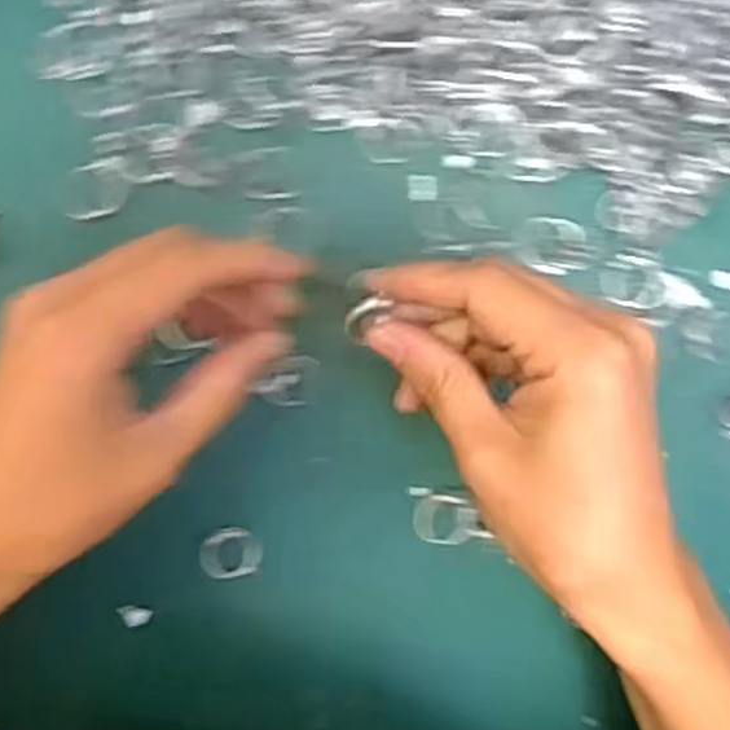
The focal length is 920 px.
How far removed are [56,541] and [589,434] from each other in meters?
0.150

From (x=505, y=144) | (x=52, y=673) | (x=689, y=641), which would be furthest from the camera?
(x=505, y=144)

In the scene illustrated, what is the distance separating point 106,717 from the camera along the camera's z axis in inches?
14.13

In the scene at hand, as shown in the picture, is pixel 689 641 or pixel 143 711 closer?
pixel 689 641

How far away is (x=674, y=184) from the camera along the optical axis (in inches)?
15.24

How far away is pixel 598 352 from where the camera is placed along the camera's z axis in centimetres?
25.4

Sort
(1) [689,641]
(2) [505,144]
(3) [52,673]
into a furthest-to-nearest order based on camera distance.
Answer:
(2) [505,144], (3) [52,673], (1) [689,641]

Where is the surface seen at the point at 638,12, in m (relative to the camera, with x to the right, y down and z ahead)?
(0.096, -0.125, 0.352)

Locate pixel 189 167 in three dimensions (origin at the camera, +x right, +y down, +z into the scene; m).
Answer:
(-0.068, -0.074, 0.354)

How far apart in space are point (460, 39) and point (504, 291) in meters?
0.132

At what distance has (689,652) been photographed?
27.4 centimetres

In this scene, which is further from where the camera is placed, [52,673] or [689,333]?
[689,333]

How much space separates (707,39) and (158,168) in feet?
0.706

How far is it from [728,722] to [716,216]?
0.205m

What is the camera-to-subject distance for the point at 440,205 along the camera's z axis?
37.4 centimetres

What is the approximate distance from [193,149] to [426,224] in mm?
95

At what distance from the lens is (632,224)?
0.386m

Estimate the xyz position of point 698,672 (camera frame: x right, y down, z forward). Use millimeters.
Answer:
(97, 92, 277)

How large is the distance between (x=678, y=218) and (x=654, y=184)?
17 millimetres

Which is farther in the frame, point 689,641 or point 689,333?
point 689,333

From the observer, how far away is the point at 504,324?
0.868ft

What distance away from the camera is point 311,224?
36.2cm

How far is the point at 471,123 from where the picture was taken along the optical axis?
373 millimetres
